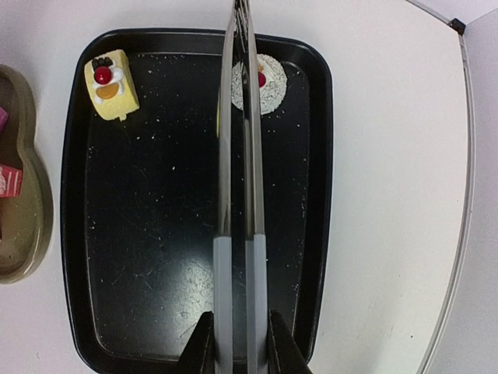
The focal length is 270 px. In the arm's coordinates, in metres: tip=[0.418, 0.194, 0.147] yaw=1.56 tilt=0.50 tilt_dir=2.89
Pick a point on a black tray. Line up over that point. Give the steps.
Black tray: pixel (138, 190)
Going straight down, the gripper lands at: (221, 248)
Error right in the picture: about -0.075 m
Error up in the picture: about 0.054 m
Picture right, in the arm's axes = (cos(yaw), sin(yaw)) = (cos(1.56), sin(1.56)) = (0.011, 1.000)
Picture up, in the arm's axes = (-sin(yaw), cos(yaw)) = (-1.000, 0.011)
Move = error right * picture right + error up * picture up = -0.075 * (0.011, 1.000) + 0.054 * (-1.000, 0.011) = (-0.055, -0.074) m
New position = tip + move = (0.418, 0.194) + (-0.055, -0.074) = (0.363, 0.120) m
Distance to move = sqrt((-0.055)^2 + (-0.074)^2) = 0.092 m
Already lined up (within 0.02 m)? 0.092 >= 0.02, so no
